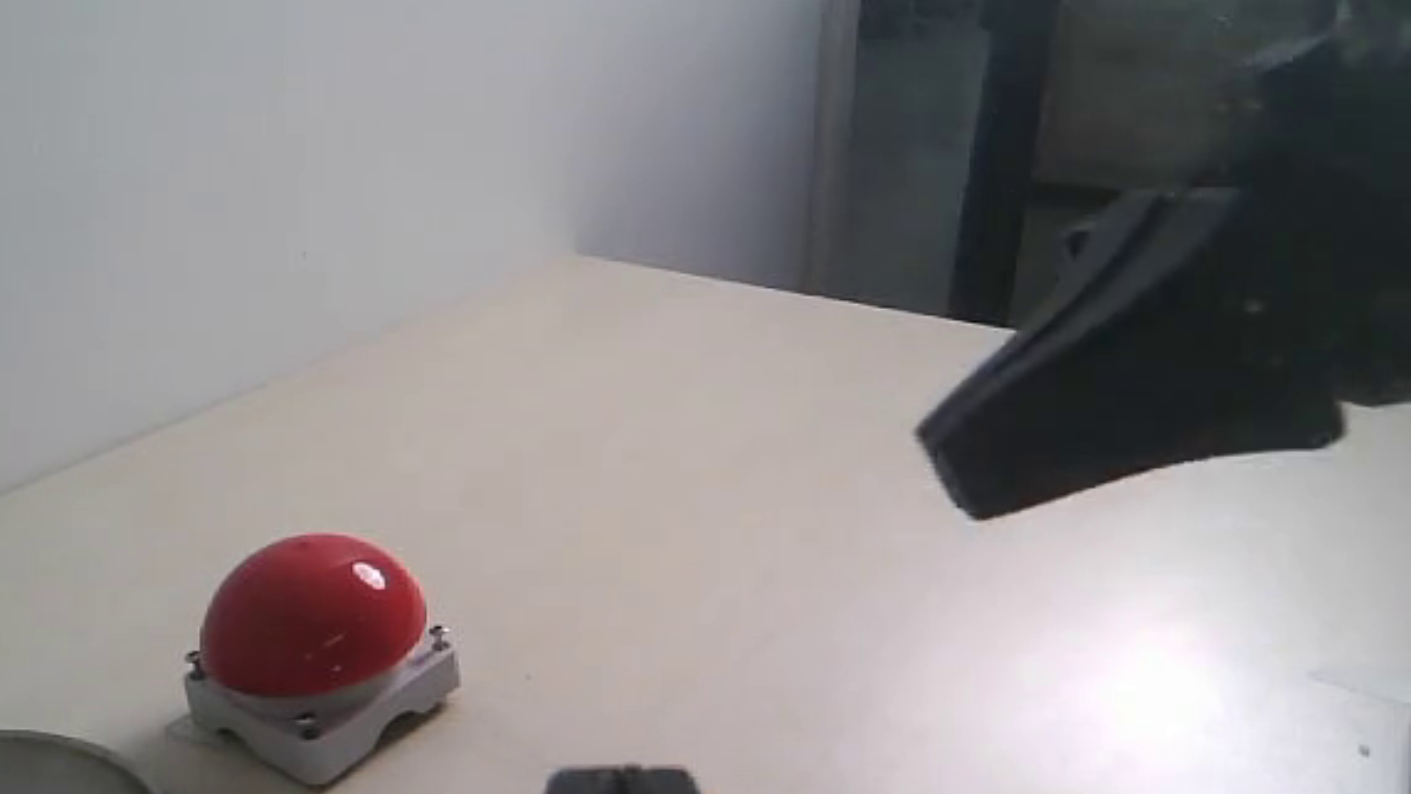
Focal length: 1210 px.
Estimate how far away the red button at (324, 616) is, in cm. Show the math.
Real span ≈ 8.8 cm
Endpoints: (205, 616), (425, 616)
Apparent span = 425 - 205 = 220 px
Depth = focal length · real span / apparent span = 1210 · 8.8 / 220 = 48.4 cm
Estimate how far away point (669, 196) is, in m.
1.262
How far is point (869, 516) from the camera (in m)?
0.681
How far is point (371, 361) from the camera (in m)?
0.901
